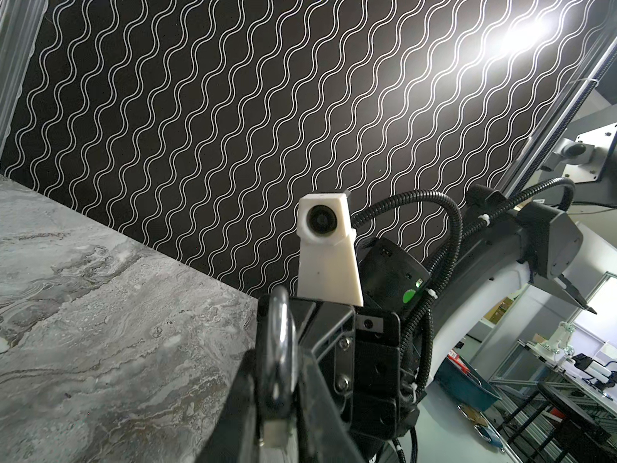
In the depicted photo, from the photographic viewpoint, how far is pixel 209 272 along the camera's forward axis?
2.018 ft

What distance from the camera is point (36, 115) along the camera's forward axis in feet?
1.496

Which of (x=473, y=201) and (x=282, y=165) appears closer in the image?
(x=473, y=201)

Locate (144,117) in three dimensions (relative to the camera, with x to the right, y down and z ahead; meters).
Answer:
(-0.340, -0.219, 0.487)

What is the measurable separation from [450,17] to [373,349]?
628mm

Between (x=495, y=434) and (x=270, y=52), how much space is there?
0.970m

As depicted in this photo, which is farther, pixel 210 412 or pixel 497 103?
pixel 497 103

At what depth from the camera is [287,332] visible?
8.8cm

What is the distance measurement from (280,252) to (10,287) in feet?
1.467

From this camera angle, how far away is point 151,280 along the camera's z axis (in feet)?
1.427

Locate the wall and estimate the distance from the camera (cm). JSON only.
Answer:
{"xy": [517, 36], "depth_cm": 56.1}

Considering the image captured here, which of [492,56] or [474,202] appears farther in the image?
[492,56]

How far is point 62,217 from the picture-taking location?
42.6cm

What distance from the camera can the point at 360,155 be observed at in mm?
579

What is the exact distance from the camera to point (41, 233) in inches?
14.59

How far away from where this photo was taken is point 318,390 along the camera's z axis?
0.075 metres

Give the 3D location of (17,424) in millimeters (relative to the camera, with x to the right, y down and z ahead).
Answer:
(-245, 152, 201)

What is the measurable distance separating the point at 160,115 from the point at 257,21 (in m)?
0.260
